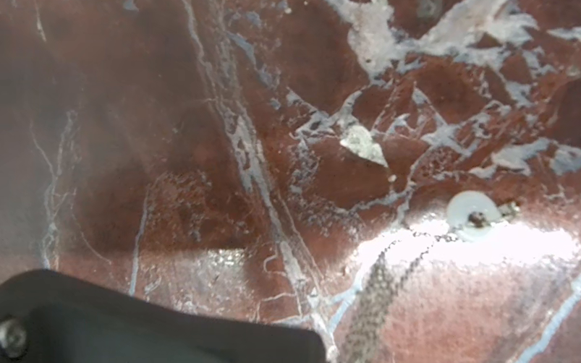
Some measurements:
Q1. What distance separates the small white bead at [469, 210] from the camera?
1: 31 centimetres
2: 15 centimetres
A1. 2: 15 centimetres

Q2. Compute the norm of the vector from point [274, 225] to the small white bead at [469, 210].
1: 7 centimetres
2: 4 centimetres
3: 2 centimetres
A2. 1: 7 centimetres

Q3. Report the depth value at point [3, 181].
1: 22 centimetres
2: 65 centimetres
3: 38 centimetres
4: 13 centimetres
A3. 1: 22 centimetres

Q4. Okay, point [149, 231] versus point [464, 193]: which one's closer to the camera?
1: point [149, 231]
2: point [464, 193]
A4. 2: point [464, 193]

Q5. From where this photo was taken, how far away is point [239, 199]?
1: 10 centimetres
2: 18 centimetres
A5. 2: 18 centimetres

